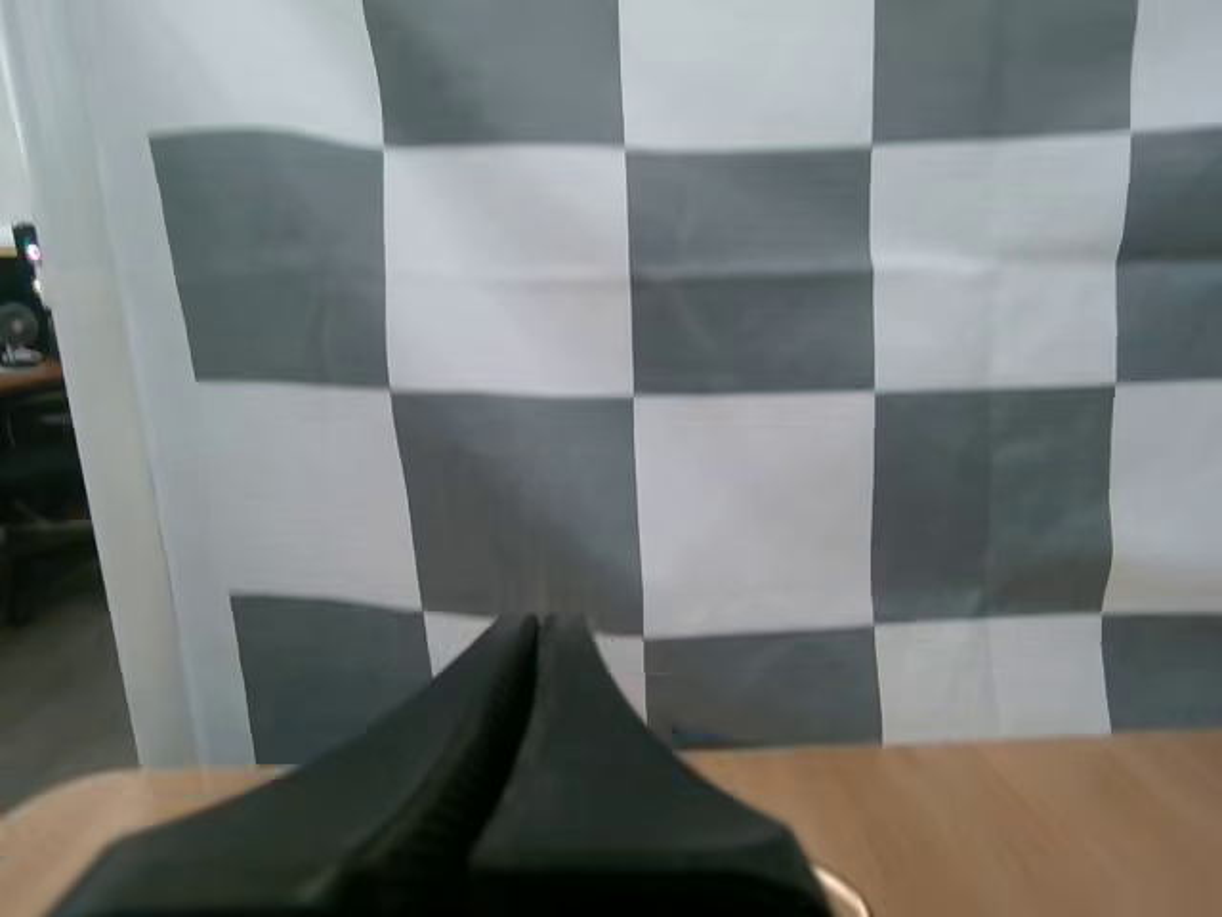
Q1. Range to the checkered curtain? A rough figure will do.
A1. It's roughly 0.48 m from the lens.

